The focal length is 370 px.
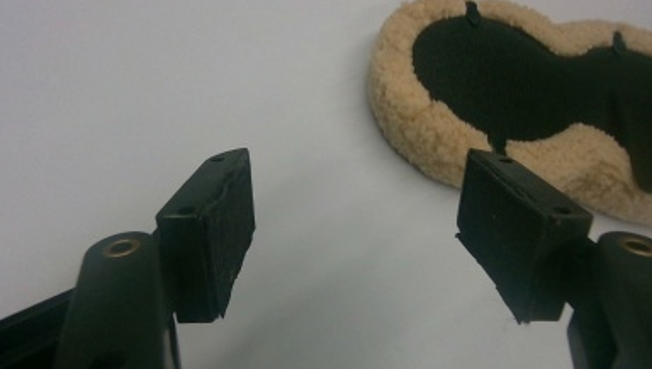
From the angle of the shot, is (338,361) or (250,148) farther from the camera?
(250,148)

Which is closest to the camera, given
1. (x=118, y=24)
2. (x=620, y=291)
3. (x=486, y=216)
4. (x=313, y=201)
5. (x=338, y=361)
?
(x=620, y=291)

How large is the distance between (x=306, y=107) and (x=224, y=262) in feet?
0.444

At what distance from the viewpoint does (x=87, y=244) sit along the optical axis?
0.507ft

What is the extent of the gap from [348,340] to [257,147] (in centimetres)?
10.2

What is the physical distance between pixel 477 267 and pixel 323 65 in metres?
0.142

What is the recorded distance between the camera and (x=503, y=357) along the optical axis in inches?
5.83

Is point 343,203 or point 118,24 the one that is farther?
point 118,24

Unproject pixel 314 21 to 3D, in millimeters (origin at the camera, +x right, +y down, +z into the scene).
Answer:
(-7, -106, 241)

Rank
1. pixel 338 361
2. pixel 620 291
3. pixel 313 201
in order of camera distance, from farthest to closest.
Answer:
pixel 313 201 > pixel 338 361 > pixel 620 291

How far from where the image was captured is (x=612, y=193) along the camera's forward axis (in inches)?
6.49

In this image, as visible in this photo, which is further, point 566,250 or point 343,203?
point 343,203

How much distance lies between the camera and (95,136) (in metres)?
0.180

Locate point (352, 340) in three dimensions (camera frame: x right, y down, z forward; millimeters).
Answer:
(11, 63, 146)

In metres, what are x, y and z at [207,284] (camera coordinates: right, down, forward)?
(-0.025, 0.021, 0.077)

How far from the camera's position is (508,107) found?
184 millimetres

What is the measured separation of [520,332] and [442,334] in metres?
0.035

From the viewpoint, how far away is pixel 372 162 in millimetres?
190

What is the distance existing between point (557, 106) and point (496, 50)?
45 millimetres

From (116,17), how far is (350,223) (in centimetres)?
18.7

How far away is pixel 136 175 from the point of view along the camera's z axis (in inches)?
6.78

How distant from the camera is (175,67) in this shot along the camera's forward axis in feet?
0.683

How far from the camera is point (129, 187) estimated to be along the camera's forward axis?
0.169 meters
